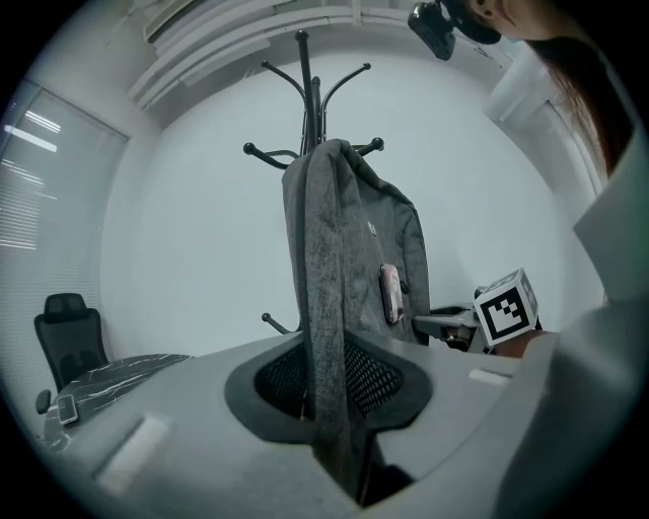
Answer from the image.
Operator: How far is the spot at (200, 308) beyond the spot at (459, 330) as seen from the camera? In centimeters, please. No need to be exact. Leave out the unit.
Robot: 40
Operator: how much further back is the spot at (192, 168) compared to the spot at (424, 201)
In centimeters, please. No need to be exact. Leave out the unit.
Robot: 18
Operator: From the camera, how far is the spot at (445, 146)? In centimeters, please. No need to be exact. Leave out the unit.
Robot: 48
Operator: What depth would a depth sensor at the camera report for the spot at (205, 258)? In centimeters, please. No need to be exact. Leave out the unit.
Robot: 59
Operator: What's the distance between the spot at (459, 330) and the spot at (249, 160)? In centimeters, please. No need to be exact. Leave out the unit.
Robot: 90
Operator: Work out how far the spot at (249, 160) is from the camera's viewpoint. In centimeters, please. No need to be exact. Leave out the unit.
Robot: 60
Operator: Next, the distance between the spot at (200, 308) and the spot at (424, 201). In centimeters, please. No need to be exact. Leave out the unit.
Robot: 105
